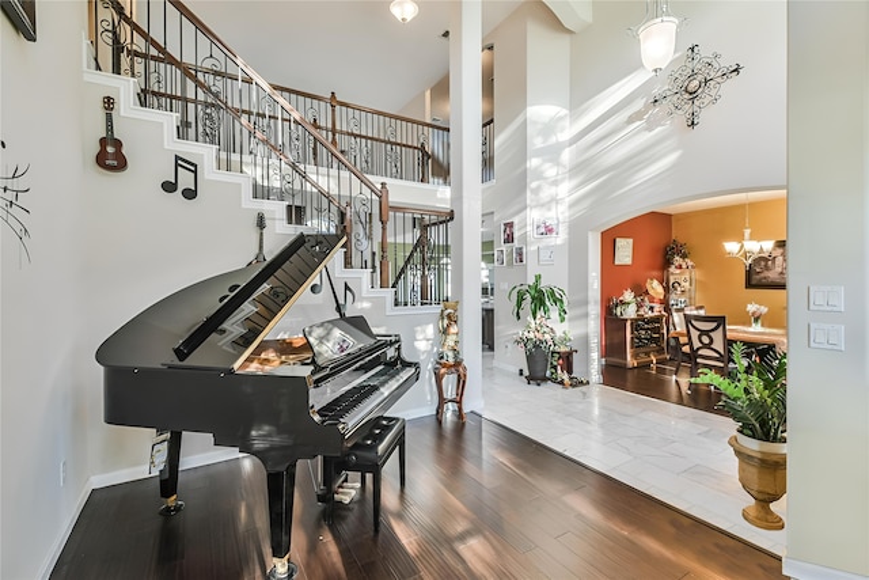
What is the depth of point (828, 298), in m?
1.729
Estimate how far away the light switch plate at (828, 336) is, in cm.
173.3
